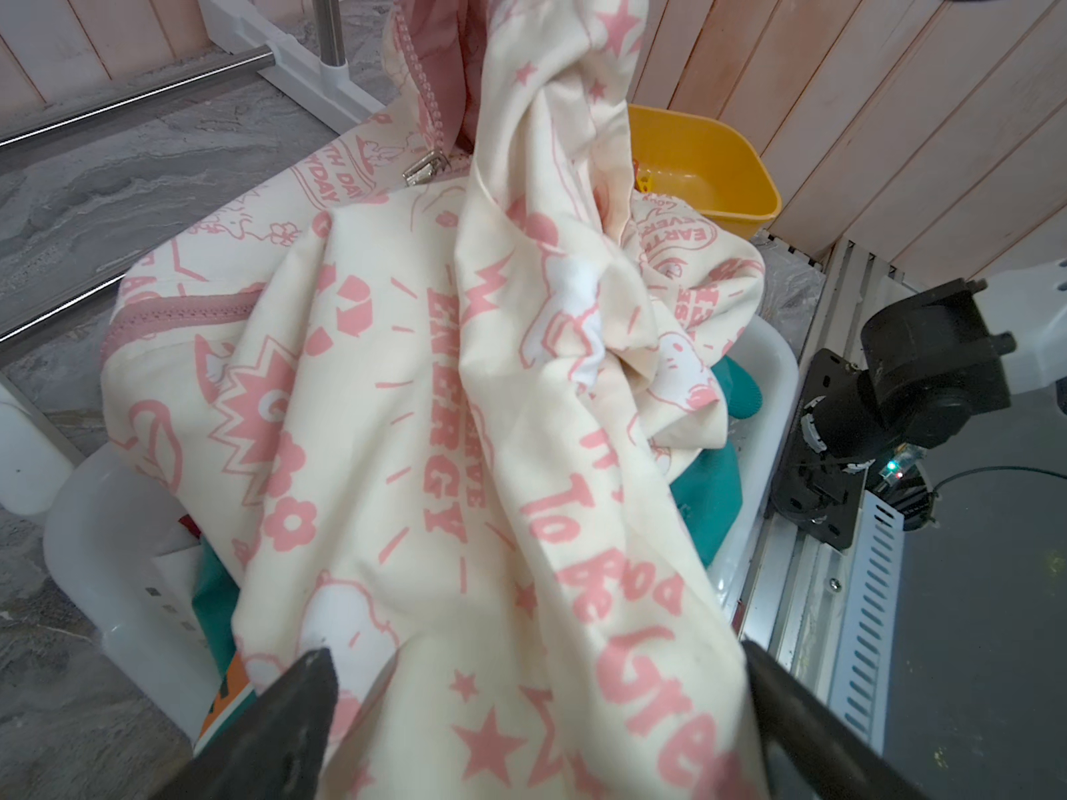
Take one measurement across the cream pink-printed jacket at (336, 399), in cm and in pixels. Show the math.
Physical size ≈ 20.8 cm
Edge pixels: (105, 400), (722, 398)
Apparent size = √((722 − 105)² + (400 − 398)²) = 617 px
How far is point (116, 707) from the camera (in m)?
0.232
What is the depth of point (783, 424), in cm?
27.7
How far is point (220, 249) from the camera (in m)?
0.181
